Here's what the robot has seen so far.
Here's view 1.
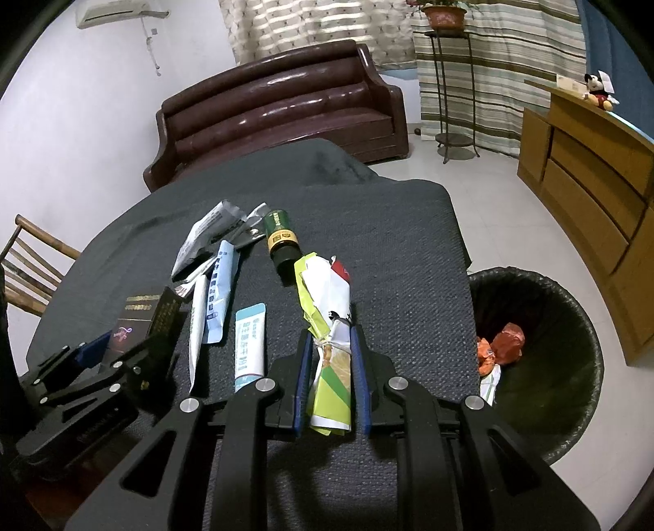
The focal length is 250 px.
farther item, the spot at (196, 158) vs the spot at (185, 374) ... the spot at (196, 158)
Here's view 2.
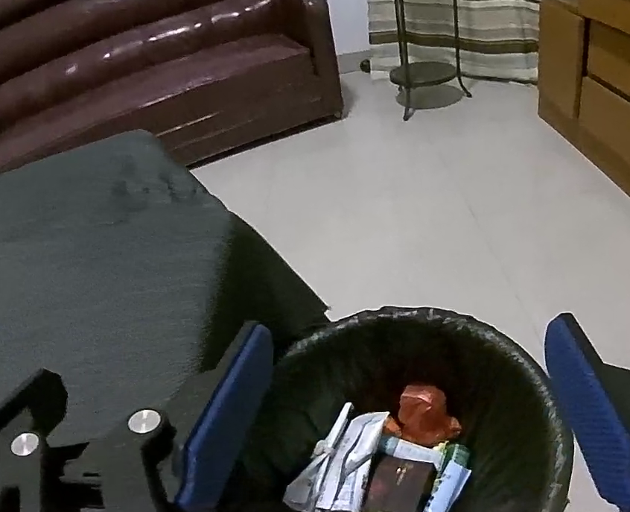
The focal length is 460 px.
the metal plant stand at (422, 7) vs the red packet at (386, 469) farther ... the metal plant stand
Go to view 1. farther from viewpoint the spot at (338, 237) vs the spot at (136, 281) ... the spot at (136, 281)
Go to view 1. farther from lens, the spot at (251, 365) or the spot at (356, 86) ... the spot at (356, 86)
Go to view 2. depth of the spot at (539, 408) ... 26.4 centimeters
